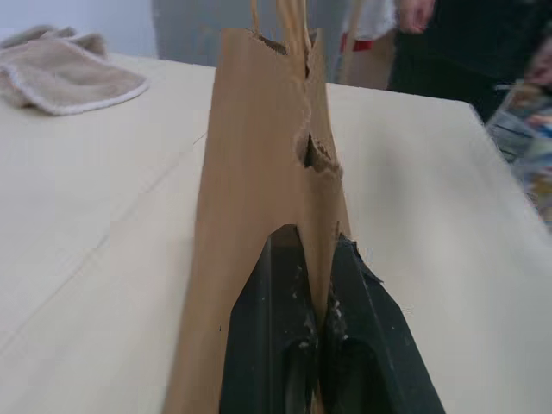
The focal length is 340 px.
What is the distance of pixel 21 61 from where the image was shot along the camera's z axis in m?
0.450

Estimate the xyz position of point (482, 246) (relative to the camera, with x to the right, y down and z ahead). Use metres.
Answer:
(0.182, 0.033, 0.297)

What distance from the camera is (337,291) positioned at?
63mm

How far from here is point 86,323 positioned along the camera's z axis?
0.699 ft

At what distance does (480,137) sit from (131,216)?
47.8cm

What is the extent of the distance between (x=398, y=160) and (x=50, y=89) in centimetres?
45.3

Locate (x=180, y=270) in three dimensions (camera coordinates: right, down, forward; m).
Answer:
(-0.071, 0.046, 0.253)

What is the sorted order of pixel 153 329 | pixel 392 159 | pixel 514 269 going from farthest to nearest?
1. pixel 392 159
2. pixel 514 269
3. pixel 153 329

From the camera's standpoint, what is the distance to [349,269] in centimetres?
6.6

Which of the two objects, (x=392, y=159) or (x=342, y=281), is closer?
(x=342, y=281)

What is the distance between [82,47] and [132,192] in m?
0.404

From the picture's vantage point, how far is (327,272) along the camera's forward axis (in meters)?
0.066

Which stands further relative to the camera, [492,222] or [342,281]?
[492,222]

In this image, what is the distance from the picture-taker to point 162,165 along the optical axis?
35.7 centimetres

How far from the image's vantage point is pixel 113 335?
20.8 cm

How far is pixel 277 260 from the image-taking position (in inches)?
2.68

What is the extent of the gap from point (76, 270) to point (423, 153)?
1.299 ft

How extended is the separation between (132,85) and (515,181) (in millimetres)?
533

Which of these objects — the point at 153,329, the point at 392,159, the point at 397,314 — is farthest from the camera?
the point at 392,159

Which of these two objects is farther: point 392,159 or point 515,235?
point 392,159

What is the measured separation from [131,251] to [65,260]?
47 mm

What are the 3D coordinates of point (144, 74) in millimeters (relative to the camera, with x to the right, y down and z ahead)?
(-225, -230, 577)

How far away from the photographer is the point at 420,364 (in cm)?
5.7
